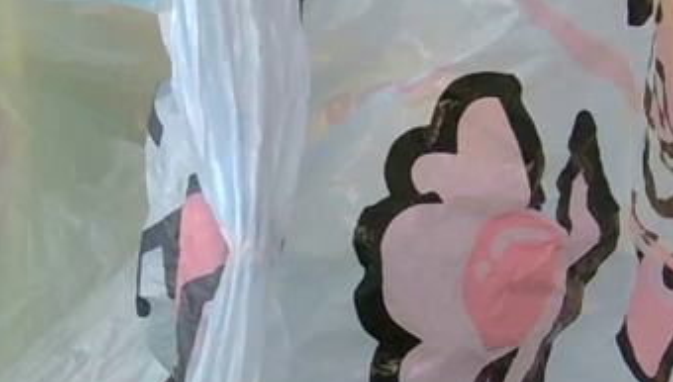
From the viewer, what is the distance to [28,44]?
0.832 feet

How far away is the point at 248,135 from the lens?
3.48 inches

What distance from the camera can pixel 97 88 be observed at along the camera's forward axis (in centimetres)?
26.0

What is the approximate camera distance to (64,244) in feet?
0.823

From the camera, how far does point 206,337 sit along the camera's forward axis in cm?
8.6
